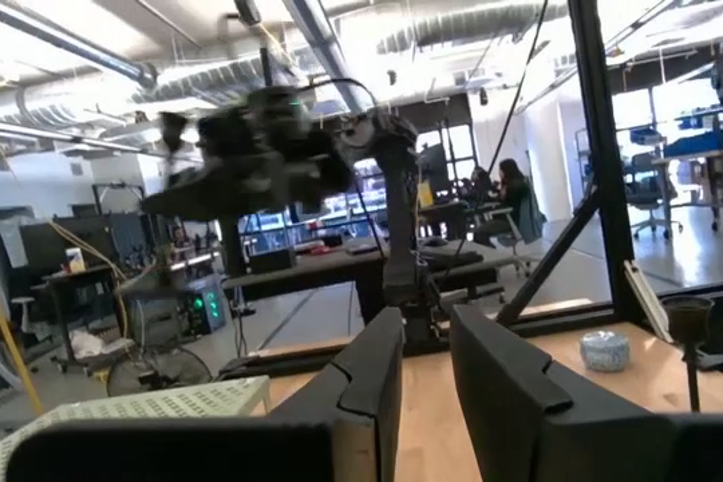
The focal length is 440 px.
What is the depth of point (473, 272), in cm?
115.4
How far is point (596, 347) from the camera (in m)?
0.58
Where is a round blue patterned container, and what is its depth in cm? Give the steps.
Location: (605, 348)
Opposite edges: (604, 331), (604, 371)
Size in pixels = 371 - 331 = 40 px
True size ≈ 5.4 cm
Distance = focal length * true size / size in pixels = 440 * 5.4 / 40 = 59.4 cm
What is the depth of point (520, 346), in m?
0.08
